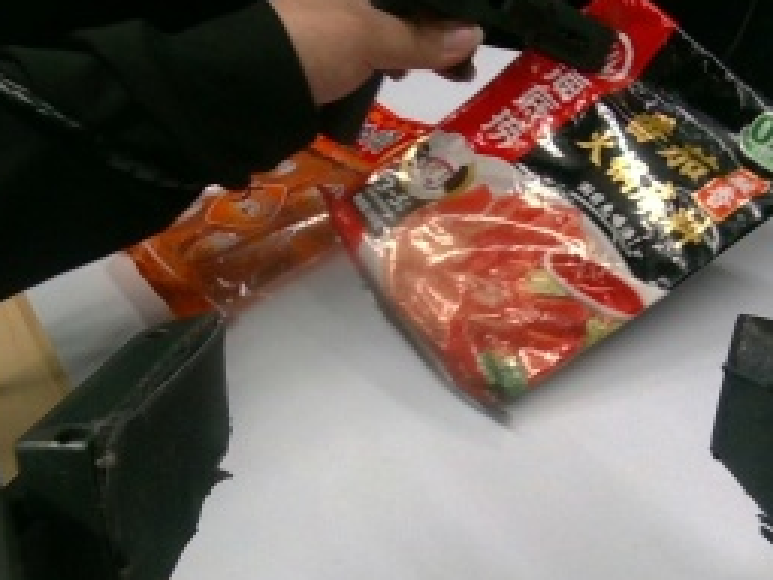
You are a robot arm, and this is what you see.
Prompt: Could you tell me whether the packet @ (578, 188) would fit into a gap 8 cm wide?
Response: nope

